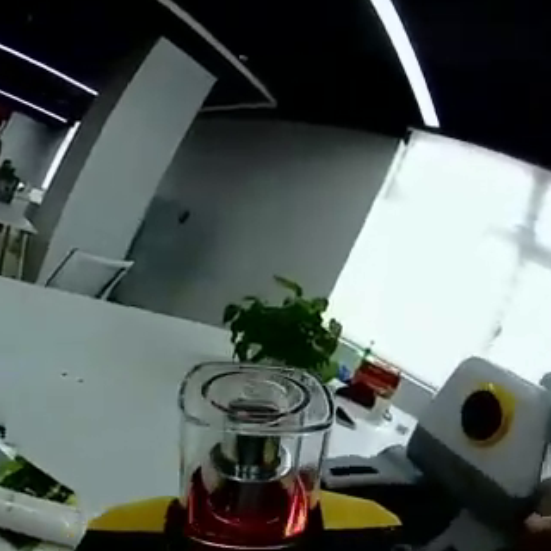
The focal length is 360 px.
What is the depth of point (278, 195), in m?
3.041
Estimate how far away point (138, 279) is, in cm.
381.7
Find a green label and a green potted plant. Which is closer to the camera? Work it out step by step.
Green label: at (45, 479), depth ~ 36.3 cm
Green potted plant: at (281, 331), depth ~ 103.6 cm
Depths: 36.3 < 103.6
Closer to the camera: green label
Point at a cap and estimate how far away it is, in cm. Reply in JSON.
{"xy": [255, 419], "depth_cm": 8.4}
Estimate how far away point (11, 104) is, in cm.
417.7
